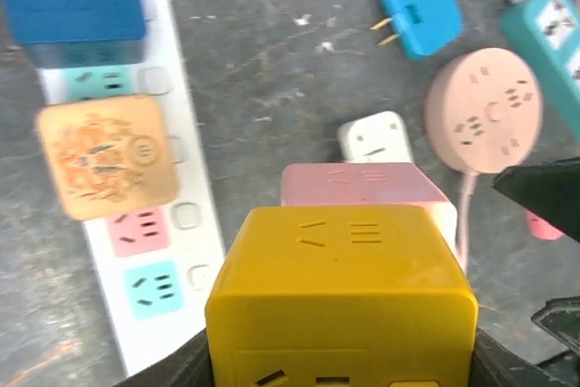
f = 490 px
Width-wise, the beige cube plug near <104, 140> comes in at 2 in.
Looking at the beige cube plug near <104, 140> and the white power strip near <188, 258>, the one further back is the white power strip.
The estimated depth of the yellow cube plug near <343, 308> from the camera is 4 in.
